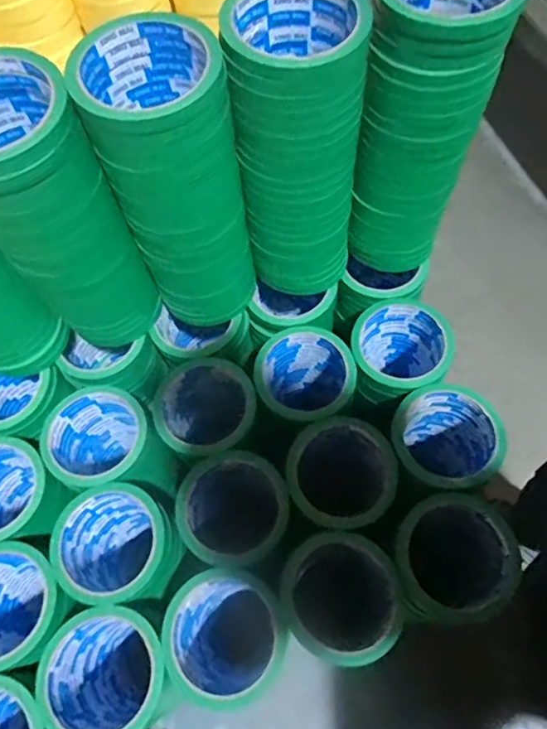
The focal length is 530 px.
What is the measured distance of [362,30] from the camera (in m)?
0.312

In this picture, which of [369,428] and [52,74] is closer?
[52,74]

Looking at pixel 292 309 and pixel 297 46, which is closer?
pixel 297 46

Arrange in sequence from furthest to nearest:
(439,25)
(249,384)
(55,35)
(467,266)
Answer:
1. (467,266)
2. (55,35)
3. (249,384)
4. (439,25)

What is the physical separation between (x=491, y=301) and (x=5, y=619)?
1.512 metres

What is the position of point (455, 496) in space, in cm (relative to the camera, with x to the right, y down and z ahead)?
(14.9, 10.7, 43.8)

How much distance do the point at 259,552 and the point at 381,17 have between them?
15.26 inches

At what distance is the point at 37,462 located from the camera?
1.553 ft

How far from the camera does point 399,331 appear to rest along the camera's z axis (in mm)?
554

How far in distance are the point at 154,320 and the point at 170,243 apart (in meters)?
0.120

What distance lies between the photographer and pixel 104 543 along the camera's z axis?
533 millimetres

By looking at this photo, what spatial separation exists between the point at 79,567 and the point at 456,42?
1.593ft

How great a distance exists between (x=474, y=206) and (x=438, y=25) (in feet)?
4.911

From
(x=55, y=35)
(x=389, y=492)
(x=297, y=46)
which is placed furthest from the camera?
(x=55, y=35)

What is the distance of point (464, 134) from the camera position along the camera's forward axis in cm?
39.1

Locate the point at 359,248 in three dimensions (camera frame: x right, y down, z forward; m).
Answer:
(0.084, -0.113, 0.516)

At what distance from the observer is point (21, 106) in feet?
1.169

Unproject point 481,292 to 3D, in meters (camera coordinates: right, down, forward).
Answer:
(0.638, -0.222, 1.629)

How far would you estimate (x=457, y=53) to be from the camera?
0.318 m

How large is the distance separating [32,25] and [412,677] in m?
0.806

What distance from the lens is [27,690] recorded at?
0.403 metres

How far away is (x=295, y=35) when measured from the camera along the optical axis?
14.45 inches

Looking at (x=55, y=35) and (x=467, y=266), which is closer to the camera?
(x=55, y=35)
